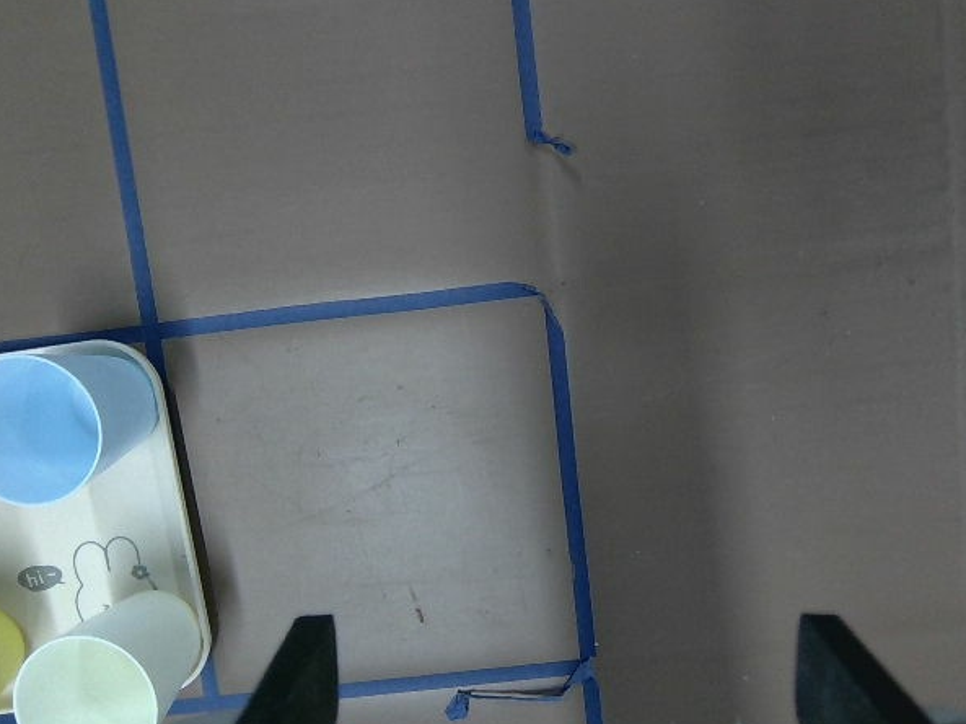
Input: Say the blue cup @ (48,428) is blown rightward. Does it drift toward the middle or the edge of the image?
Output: The middle.
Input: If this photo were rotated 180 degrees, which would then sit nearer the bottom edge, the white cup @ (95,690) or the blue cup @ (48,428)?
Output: The blue cup.
